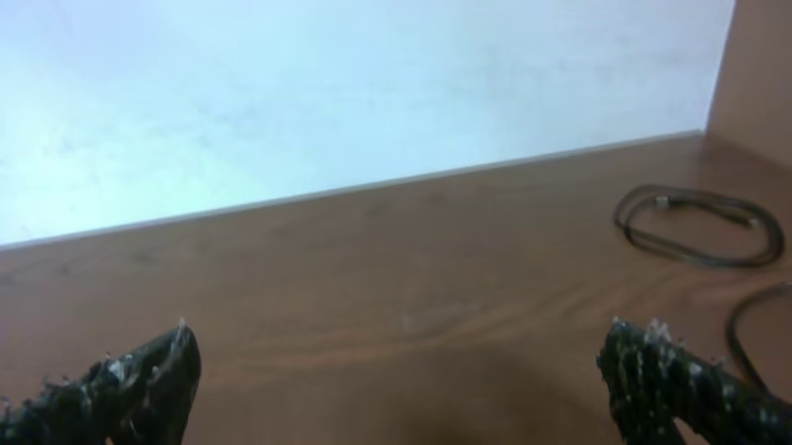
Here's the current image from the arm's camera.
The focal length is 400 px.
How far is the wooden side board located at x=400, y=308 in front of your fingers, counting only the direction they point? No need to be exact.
26 centimeters

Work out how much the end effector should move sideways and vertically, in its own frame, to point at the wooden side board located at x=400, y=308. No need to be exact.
1 centimeter right, then 18 centimeters down

